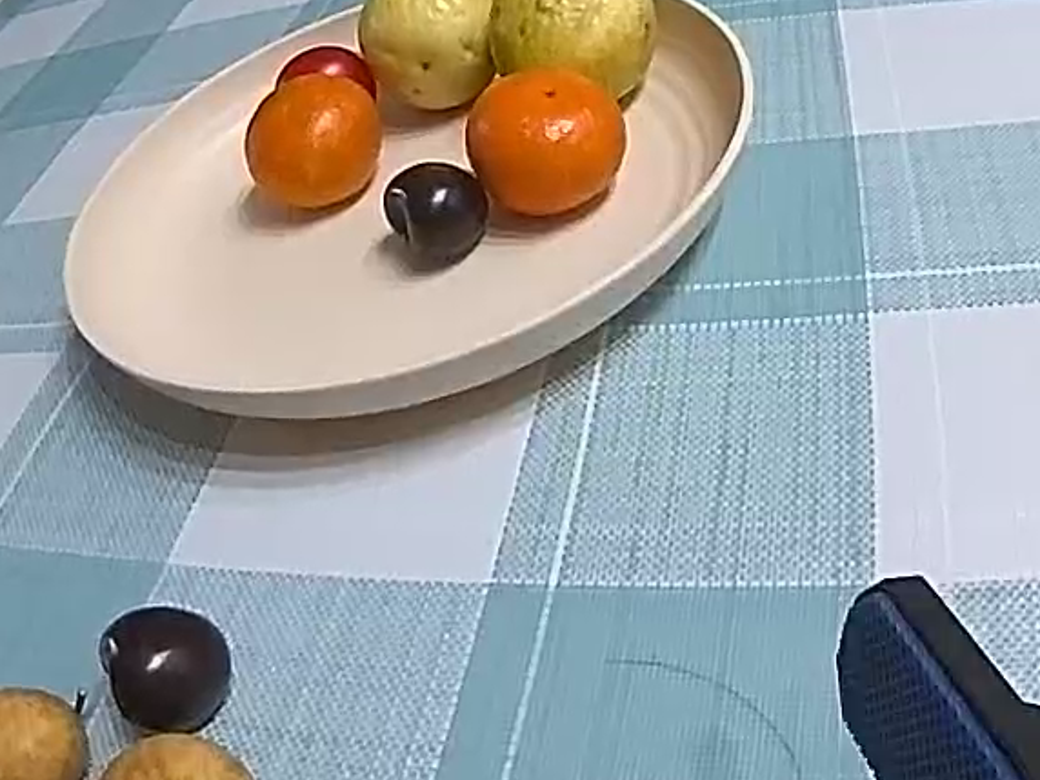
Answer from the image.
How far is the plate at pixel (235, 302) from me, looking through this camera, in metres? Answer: Somewhere near 0.31 m.
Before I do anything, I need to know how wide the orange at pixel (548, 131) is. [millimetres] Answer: I'd put it at 40 mm.
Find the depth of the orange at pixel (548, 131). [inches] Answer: It's about 11 in away.
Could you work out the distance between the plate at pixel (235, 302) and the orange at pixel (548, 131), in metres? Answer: approx 0.10 m
